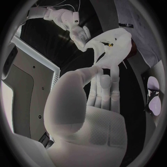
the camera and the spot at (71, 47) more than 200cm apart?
No.
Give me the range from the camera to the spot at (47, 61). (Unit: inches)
41.5in.
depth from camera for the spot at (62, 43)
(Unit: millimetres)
849mm.
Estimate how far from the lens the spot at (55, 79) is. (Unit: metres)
1.253m.
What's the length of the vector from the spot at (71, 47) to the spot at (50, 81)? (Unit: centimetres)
92.3cm.
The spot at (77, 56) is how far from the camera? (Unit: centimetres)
109.4cm.
